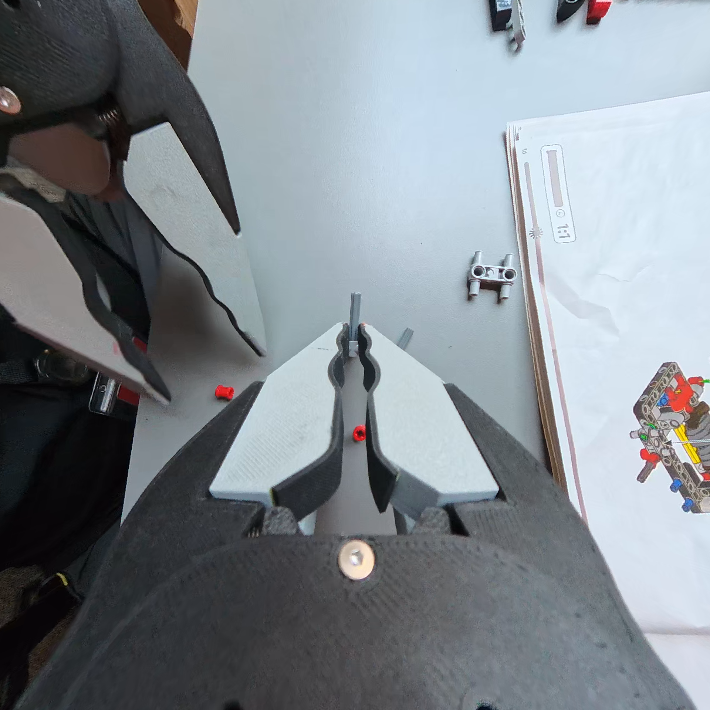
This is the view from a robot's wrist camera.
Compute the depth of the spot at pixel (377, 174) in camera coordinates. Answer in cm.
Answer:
17.6 cm.
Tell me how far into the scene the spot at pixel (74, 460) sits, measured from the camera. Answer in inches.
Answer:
9.0 in.
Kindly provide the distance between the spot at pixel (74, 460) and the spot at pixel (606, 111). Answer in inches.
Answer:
16.4 in.
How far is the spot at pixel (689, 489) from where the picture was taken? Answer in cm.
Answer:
14.2 cm.
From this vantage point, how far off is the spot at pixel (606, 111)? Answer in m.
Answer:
0.162 m.
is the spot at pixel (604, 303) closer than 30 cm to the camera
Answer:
Yep.
